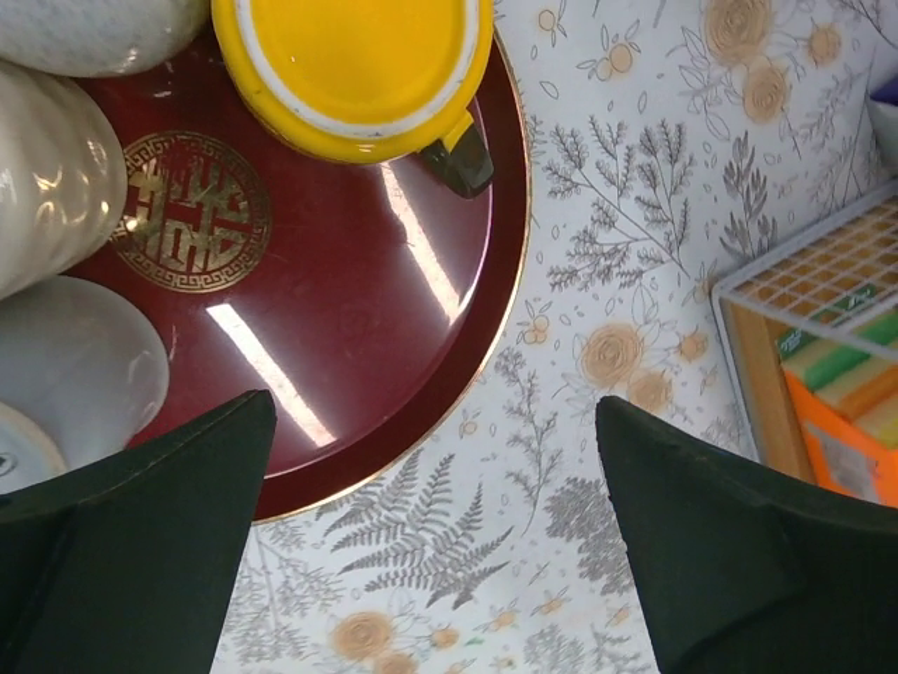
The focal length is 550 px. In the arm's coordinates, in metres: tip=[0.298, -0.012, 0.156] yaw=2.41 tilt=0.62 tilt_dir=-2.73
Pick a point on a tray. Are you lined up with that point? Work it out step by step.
Tray: pixel (344, 288)
Where the gripper would land if it went straight down: (359, 294)
Gap right in the image ≈ -0.007 m
Gap up in the image ≈ 0.003 m
Image right, in the arm's axes = (cos(yaw), sin(yaw)) = (cos(2.41), sin(2.41)) = (-0.744, 0.668)
Image up, in the arm's axes = (-sin(yaw), cos(yaw)) = (-0.668, -0.744)
Move = gap right × image right + gap up × image up = -0.007 × (-0.744, 0.668) + 0.003 × (-0.668, -0.744) = (0.003, -0.007) m
Target = tip + move = (0.298, -0.012) + (0.003, -0.007) = (0.301, -0.019) m
Length of the move = √(0.003² + (-0.007)²) = 0.008 m
Lined up (within 0.02 m)? 0.008 < 0.02, so yes
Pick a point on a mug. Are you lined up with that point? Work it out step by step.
Mug: pixel (82, 357)
Where the gripper would land if it went straight down: (359, 294)
Gap right in the image ≈ -0.112 m
Gap up in the image ≈ -0.007 m
Image right, in the arm's axes = (cos(yaw), sin(yaw)) = (cos(2.41), sin(2.41)) = (-0.744, 0.668)
Image up, in the arm's axes = (-sin(yaw), cos(yaw)) = (-0.668, -0.744)
Move = gap right × image right + gap up × image up = -0.112 × (-0.744, 0.668) + (-0.007) × (-0.668, -0.744) = (0.088, -0.070) m
Target = tip + move = (0.298, -0.012) + (0.088, -0.070) = (0.386, -0.082) m
Length of the move = √(0.088² + (-0.070)²) = 0.112 m
Lined up (within 0.02 m)? 0.112 ≥ 0.02, so no
